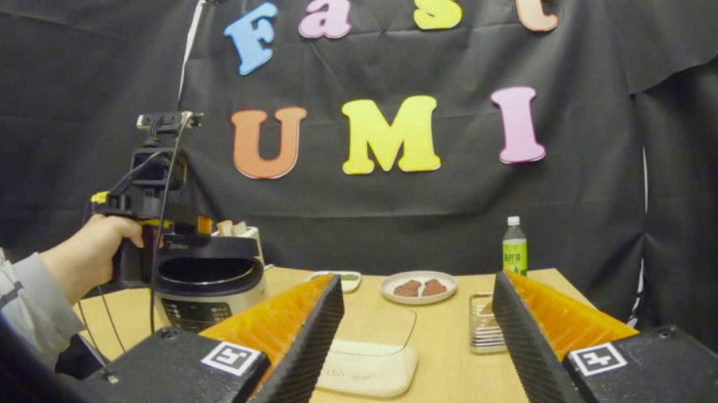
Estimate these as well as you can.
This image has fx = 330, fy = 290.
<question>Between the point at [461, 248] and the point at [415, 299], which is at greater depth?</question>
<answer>the point at [461, 248]</answer>
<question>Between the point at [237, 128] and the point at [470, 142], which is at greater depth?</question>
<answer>the point at [237, 128]</answer>
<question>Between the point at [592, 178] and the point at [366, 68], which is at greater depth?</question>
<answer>the point at [366, 68]</answer>
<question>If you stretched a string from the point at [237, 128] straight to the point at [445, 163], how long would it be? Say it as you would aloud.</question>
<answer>thirty-four inches</answer>
